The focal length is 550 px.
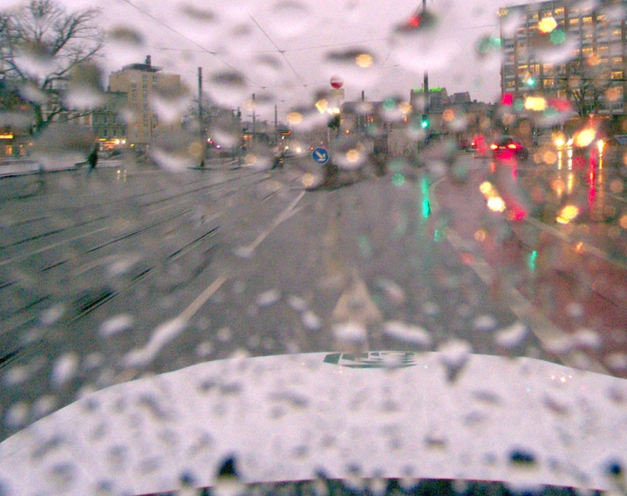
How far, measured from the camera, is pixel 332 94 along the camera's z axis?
2253 cm

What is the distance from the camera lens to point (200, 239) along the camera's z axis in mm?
9708

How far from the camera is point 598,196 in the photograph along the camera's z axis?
76.1 meters

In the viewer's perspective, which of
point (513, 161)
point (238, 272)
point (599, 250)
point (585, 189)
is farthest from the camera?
point (585, 189)

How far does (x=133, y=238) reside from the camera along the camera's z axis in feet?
34.1

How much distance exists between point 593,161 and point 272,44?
224 ft

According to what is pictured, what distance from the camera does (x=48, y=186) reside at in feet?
142

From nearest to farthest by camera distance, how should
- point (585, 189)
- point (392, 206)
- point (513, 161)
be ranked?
point (392, 206)
point (513, 161)
point (585, 189)

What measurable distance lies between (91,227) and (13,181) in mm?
30194

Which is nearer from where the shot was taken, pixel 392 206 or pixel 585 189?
pixel 392 206

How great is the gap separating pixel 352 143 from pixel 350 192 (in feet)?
5.43

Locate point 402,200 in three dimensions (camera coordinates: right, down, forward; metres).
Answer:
(3.10, -1.61, 18.80)

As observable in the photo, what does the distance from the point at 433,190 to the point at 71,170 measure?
3608cm

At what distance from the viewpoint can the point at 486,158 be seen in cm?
4366

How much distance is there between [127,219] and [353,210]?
8.11 metres

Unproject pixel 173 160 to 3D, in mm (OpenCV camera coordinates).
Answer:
(-15193, -9676, 61939)

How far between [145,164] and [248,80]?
3430cm

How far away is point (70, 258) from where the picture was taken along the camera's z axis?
845 centimetres

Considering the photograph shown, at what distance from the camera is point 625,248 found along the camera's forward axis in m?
7.86

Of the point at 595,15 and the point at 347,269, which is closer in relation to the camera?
the point at 347,269

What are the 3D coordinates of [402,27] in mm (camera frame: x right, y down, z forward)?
(3697, -8875, 21382)

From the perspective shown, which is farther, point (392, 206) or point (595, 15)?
point (595, 15)

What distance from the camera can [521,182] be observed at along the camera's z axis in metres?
43.0
